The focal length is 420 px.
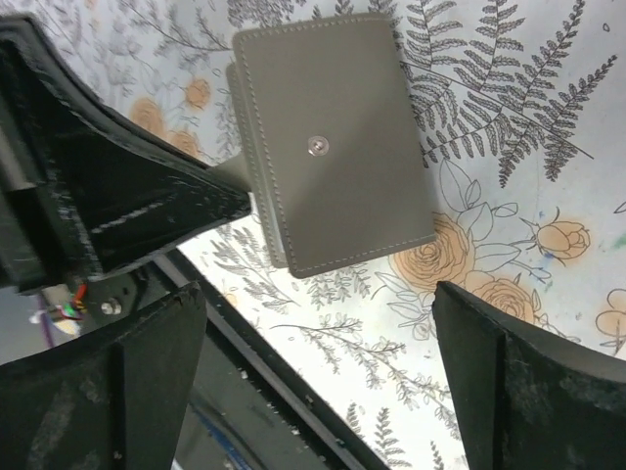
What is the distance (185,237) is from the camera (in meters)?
0.206

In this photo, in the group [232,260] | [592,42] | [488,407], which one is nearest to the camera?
[488,407]

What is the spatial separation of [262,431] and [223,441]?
41mm

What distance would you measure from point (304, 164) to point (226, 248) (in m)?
0.119

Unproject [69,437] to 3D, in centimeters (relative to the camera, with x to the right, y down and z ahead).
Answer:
(-4.1, 3.4, 7.1)

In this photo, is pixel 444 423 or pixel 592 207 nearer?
pixel 592 207

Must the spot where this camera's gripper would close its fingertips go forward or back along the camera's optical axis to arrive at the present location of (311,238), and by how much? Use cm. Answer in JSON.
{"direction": "forward", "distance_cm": 2.7}

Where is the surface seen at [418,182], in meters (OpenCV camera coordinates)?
(0.047, -0.023, 0.187)

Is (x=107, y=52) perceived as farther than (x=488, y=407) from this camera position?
Yes

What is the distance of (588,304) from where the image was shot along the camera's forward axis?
0.560 feet

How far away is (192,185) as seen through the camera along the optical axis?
19.9 cm

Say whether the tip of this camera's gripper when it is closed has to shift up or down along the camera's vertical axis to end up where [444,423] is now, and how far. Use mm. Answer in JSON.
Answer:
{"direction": "down", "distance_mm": 76}

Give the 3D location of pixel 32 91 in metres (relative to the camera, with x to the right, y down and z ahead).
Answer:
(-0.095, -0.048, 0.144)

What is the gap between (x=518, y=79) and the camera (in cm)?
17.2

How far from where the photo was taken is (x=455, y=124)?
188 millimetres

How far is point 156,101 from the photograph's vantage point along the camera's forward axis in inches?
11.39

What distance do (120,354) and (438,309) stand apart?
0.325ft

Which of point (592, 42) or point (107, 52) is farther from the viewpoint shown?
point (107, 52)

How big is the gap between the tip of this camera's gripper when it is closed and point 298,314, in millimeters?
106

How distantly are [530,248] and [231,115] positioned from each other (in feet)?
0.589

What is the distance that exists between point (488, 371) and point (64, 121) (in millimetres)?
161

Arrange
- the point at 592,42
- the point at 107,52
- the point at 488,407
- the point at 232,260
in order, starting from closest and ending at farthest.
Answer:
the point at 488,407
the point at 592,42
the point at 232,260
the point at 107,52

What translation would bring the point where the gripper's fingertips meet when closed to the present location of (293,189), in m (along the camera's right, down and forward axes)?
(-0.010, -0.039, 0.025)

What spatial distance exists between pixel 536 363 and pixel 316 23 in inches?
6.12

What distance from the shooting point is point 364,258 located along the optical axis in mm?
182

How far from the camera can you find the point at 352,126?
0.589 feet

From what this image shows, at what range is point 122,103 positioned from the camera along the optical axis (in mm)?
309
